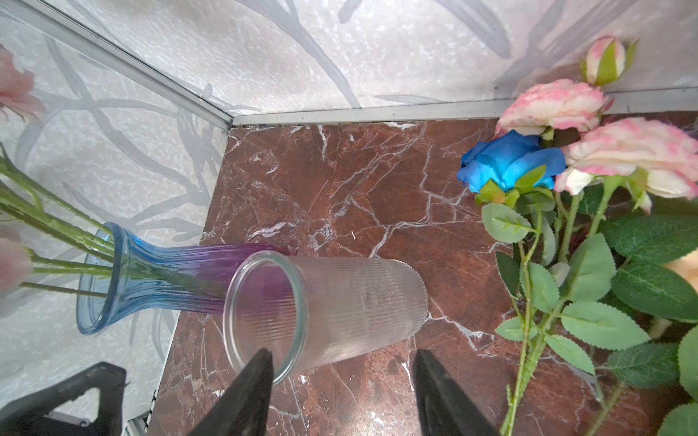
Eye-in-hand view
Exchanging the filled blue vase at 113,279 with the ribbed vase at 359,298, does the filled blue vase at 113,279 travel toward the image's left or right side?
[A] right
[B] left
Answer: A
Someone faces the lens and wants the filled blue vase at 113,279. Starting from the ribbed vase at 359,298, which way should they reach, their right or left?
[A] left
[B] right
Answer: B
